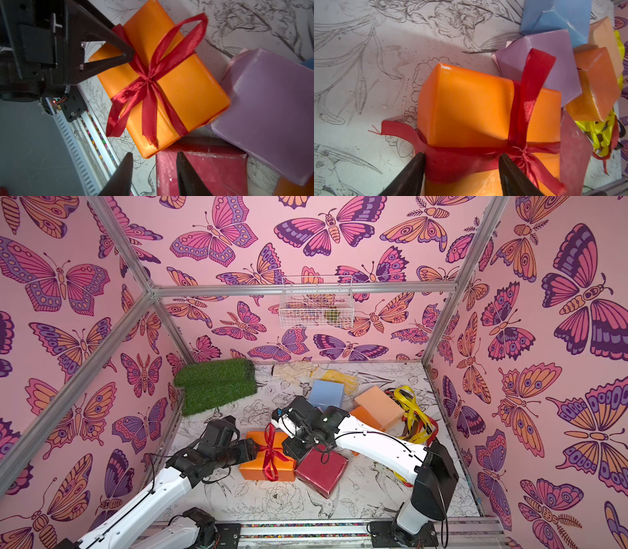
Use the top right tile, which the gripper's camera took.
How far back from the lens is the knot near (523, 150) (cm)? 11.5 centimetres
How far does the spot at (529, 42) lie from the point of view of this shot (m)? 0.194 metres
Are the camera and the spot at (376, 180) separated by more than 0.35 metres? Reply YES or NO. NO
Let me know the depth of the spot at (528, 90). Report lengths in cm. 11.2 centimetres
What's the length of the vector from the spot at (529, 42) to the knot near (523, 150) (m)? 0.161 metres
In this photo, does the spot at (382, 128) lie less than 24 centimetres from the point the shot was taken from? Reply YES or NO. YES
